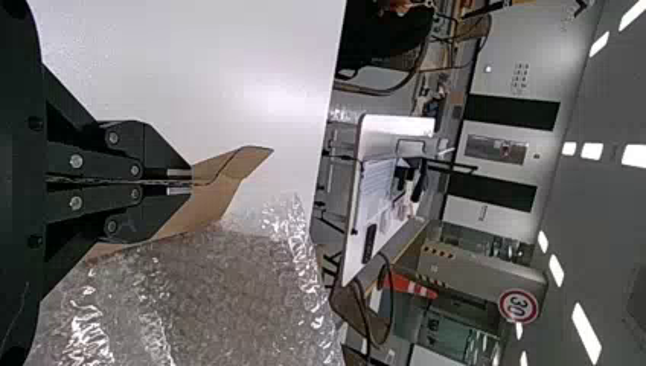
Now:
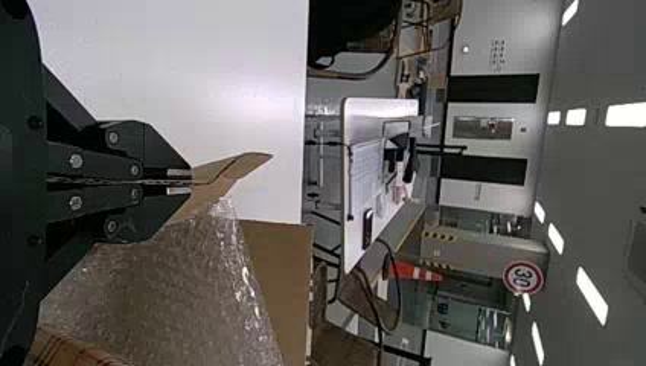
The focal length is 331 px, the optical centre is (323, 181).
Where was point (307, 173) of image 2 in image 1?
[318, 178]
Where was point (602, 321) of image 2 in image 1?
[594, 360]
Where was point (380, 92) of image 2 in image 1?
[398, 105]
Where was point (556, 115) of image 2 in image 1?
[572, 146]
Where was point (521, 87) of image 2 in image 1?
[540, 114]
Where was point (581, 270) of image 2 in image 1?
[578, 306]
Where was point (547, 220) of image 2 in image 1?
[550, 251]
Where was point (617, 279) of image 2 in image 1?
[614, 321]
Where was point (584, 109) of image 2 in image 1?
[601, 143]
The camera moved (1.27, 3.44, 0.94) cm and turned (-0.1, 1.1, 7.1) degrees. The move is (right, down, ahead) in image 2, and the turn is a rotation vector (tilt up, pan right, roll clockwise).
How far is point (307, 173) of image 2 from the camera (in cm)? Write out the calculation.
Match in image 1: (318, 178)
Lens distortion: small
Without the rotation = (318, 178) rotated by (0.1, -1.1, -7.1) degrees = (311, 178)
Parallax in y = 178 - 173 = 5 px, too small to triangulate
Depth by eye ≈ 234.3 cm
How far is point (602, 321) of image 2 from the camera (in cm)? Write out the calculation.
Match in image 1: (594, 360)
Lens distortion: small
Without the rotation = (594, 360) rotated by (0.1, -1.1, -7.1) degrees = (603, 323)
Parallax in y = 323 - 321 = 2 px, too small to triangulate
Depth by eye ≈ 401.0 cm
